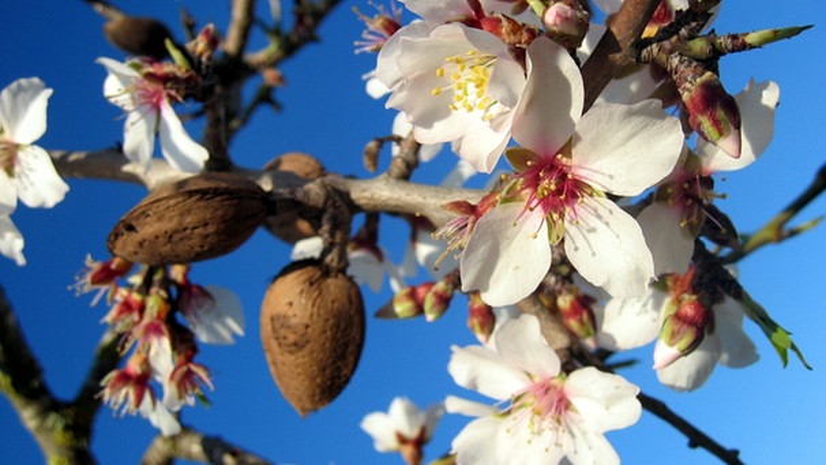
Distance from camera: which is greater, the pink tinged petal at pixel (545,105) or the cluster of blossoms at pixel (160,336)? Answer in a sentence.
Answer: It's the cluster of blossoms.
The almond blossom at pixel (570,188) is how far from the pink tinged petal at pixel (545,105), in mm? Tell me briefly.
Answer: About 24 mm apart.
Does the nut on branch at pixel (190,220) or the almond blossom at pixel (570,188) sit farther from the camera? Answer in a sentence.
Answer: The nut on branch is deeper.
Compute the depth of the flower center at pixel (551,191) in camera coordinates. In mm, please. Answer in a sentence.
Answer: I'd say 209 mm.
I'd like the distance from the camera to the spot at (619,232). In mm, please. Tell me briefly.
Answer: Looks like 204 mm.
How far back from the lens is the spot at (614,167), in mm? Tell me briefly.
Answer: Estimated at 199 mm.
